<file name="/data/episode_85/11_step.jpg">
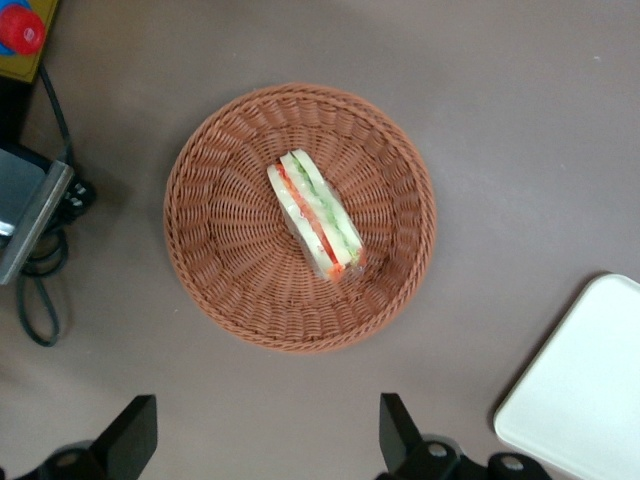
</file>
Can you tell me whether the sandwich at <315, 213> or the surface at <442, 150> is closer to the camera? The sandwich at <315, 213>.
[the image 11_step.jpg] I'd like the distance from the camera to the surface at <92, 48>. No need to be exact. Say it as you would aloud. Forty-four centimetres.
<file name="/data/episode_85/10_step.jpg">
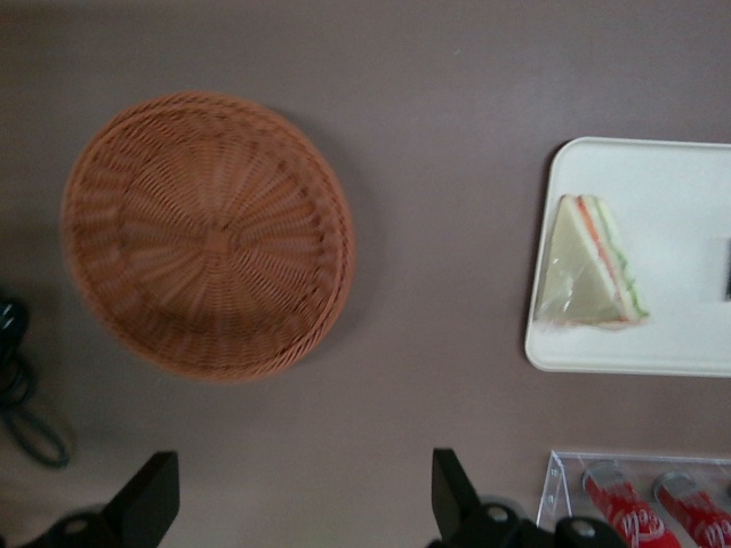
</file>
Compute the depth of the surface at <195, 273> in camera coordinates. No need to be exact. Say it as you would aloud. Forty-nine centimetres.
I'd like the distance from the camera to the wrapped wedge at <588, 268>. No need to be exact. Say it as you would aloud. Forty-nine centimetres.
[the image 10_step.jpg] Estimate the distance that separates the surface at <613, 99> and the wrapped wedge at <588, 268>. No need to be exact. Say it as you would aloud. Eighteen centimetres.
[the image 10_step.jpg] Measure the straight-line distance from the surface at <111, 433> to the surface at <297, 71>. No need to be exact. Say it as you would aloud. Fifty centimetres.
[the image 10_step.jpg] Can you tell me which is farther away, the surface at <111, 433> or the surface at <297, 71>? The surface at <111, 433>.
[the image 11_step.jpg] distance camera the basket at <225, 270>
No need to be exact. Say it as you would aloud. Forty-seven centimetres.
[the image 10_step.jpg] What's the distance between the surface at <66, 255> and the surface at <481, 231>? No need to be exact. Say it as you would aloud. Forty-three centimetres.
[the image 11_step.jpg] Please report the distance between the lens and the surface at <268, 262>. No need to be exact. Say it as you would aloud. Forty-seven centimetres.
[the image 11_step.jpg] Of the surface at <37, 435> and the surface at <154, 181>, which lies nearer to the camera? The surface at <154, 181>.
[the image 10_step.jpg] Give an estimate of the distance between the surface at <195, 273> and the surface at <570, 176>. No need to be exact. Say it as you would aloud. Forty-two centimetres.
